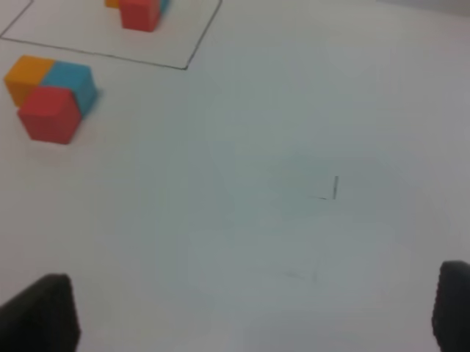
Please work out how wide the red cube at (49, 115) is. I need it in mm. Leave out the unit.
63
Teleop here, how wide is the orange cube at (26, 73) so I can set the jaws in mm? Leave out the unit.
50
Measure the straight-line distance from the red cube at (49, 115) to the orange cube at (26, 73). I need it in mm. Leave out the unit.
65
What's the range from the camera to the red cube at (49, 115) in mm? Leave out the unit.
447
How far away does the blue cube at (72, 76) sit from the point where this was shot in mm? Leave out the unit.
481
